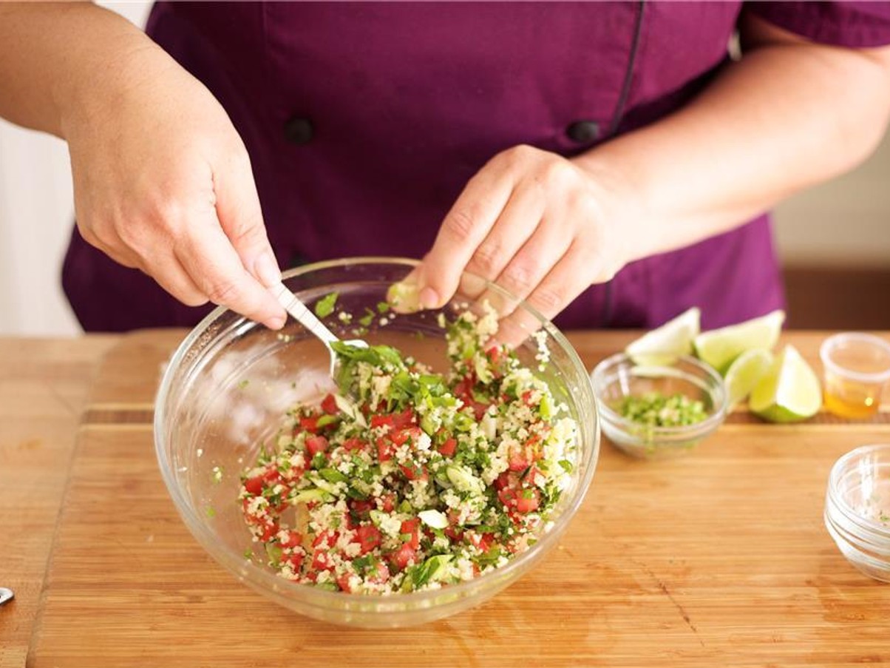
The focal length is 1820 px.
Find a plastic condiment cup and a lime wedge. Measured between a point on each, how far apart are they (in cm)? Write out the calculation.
Plastic condiment cup: pixel (857, 373), depth: about 97.5 cm
Lime wedge: pixel (738, 339), depth: about 99.7 cm
Gap across the image: about 6.4 cm
Depth gap = 99.7 - 97.5 = 2.2 cm
Total distance = sqrt(gap across the image^2 + depth gap^2) = sqrt(6.4^2 + 2.2^2) = 6.8 cm
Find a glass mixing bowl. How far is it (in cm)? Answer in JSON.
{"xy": [293, 371], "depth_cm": 94.4}
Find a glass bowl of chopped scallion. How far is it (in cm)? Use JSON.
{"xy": [658, 405], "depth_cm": 95.4}
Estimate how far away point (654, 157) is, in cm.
97.1
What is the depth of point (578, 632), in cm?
84.7
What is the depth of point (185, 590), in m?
0.863
